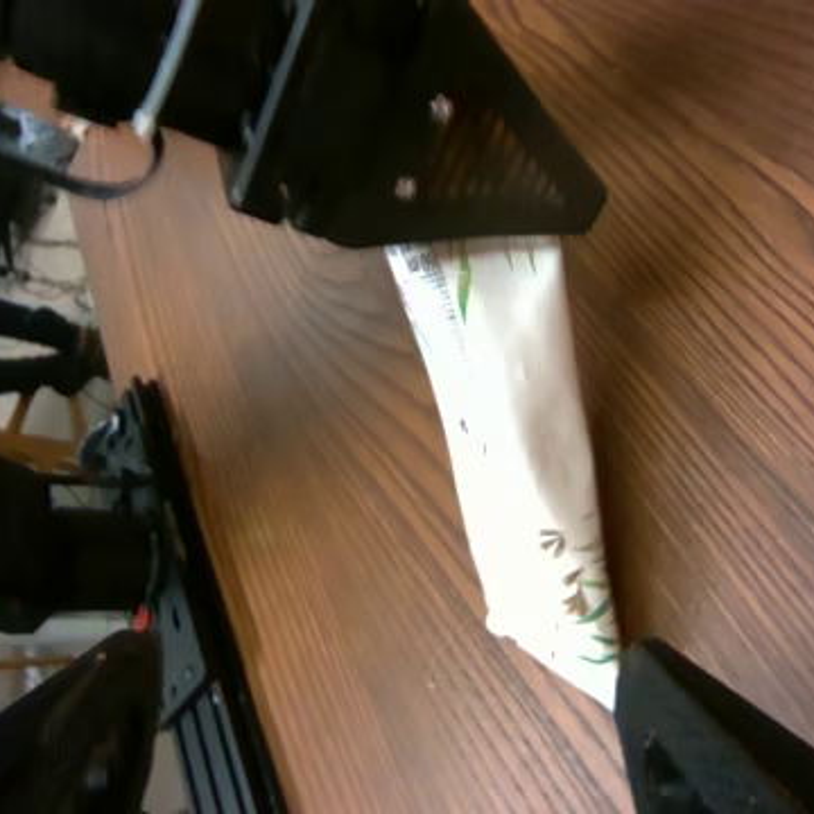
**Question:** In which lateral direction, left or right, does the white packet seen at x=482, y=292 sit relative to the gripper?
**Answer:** Going by the photo, right.

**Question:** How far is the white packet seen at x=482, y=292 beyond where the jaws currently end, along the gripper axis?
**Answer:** I'd say 6.0 in.

